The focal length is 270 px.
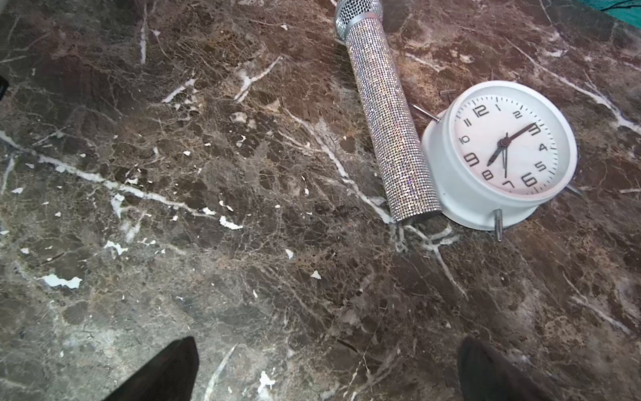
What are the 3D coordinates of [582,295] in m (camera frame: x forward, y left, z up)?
(0.222, -0.222, -0.074)

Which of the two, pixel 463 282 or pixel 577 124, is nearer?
pixel 463 282

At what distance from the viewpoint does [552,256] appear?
0.232m

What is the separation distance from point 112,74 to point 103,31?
0.059 m

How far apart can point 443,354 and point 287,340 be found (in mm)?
121

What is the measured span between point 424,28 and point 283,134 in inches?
8.33

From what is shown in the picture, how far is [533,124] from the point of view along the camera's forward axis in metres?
0.216

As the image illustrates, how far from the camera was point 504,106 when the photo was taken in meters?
0.220

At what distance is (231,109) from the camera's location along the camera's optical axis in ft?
0.899

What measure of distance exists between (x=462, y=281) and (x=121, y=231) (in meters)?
0.291

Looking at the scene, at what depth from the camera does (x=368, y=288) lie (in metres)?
0.221

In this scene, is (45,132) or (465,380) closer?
(465,380)

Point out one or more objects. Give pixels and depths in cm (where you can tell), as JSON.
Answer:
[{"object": "silver mesh cap", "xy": [391, 118]}, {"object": "round white clock", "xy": [502, 147], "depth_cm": 21.4}]

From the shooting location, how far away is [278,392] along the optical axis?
0.196m

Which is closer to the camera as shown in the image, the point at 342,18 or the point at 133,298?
the point at 133,298

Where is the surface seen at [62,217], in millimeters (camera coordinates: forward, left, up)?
(235, 222, -13)

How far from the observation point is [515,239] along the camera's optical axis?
0.236 m

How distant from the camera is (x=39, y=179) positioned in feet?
0.807
